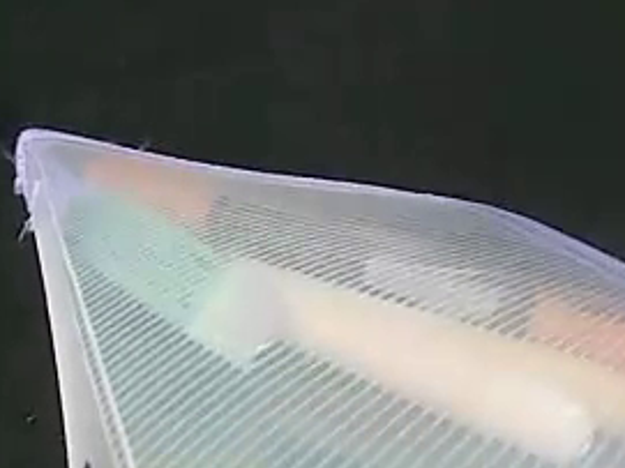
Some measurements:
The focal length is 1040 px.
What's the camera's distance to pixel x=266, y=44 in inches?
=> about 13.9 in
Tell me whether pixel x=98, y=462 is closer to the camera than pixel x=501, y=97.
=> yep
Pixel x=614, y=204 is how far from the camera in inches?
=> about 15.1 in
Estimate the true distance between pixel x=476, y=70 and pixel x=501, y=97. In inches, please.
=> about 0.5 in
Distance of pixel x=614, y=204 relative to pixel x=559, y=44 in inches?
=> about 2.4 in
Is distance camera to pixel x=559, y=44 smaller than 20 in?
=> yep
